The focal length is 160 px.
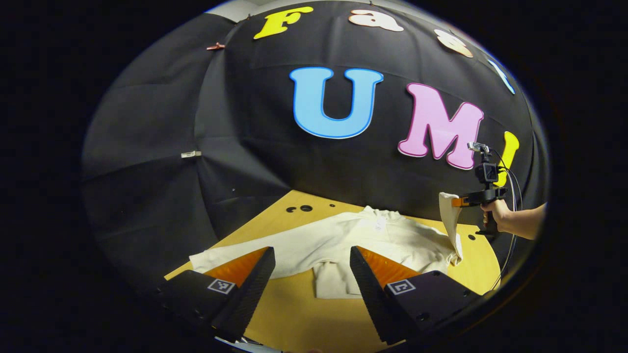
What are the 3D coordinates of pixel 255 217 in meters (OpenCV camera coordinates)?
(-0.228, 0.167, 0.570)

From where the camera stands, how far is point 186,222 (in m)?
0.578

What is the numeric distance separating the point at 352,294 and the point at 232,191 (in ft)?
2.511

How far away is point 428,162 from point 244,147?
2.756 feet

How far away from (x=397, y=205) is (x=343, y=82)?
61.9 cm

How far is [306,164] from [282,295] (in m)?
0.569

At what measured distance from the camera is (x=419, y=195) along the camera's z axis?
1.853 feet

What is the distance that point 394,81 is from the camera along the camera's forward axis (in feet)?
1.264

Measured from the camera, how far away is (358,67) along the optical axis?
0.400 m

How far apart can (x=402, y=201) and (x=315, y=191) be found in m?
0.413

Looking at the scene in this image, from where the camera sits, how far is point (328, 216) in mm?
623

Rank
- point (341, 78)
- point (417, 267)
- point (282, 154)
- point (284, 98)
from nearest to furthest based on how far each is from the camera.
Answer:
point (417, 267) → point (341, 78) → point (284, 98) → point (282, 154)

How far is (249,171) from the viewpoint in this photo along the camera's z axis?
75.9cm

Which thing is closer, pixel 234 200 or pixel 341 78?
pixel 341 78

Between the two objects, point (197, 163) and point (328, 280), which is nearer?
point (328, 280)

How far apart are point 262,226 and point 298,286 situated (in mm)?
288

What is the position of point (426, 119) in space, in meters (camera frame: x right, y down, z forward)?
(0.387, -0.236, 0.400)

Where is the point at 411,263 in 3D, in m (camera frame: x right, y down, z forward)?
(0.314, 0.300, 0.362)

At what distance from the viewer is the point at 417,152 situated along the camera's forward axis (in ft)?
1.545

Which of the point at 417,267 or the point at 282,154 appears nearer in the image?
the point at 417,267

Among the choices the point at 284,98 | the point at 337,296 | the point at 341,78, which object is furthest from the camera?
the point at 284,98

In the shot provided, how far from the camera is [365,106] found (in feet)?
1.508

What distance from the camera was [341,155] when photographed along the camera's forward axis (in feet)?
1.973
